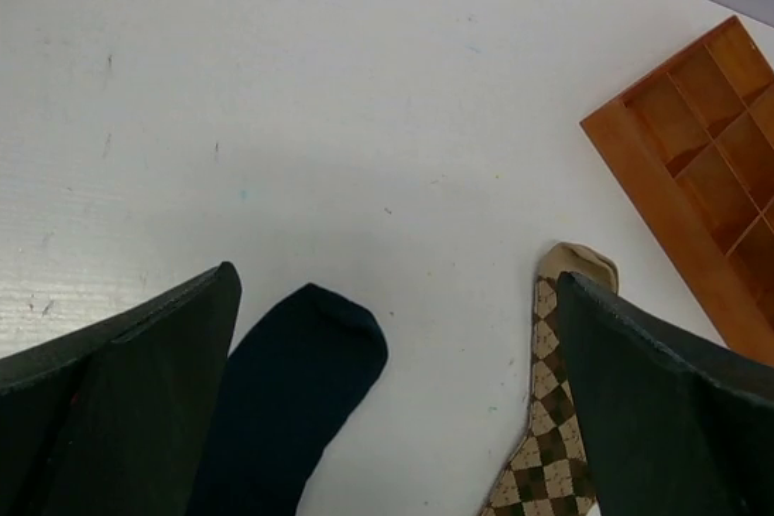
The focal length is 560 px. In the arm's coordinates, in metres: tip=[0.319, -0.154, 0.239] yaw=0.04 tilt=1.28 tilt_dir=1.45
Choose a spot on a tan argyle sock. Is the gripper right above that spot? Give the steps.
Tan argyle sock: pixel (543, 494)
Spot straight below the gripper: (244, 357)
Gap right in the image ≈ 0.218 m
Gap up in the image ≈ -0.084 m
Image right, in the arm's axes = (cos(yaw), sin(yaw)) = (cos(0.04), sin(0.04)) = (0.999, 0.040)
Image up, in the arm's axes = (-sin(yaw), cos(yaw)) = (-0.040, 0.999)
Move = gap right × image right + gap up × image up = 0.218 × (0.999, 0.040) + (-0.084) × (-0.040, 0.999) = (0.221, -0.075) m
New position = tip + move = (0.319, -0.154) + (0.221, -0.075) = (0.540, -0.229) m
Distance to move = √(0.221² + (-0.075)²) = 0.233 m
Lined up (within 0.02 m)? 0.233 ≥ 0.02, so no
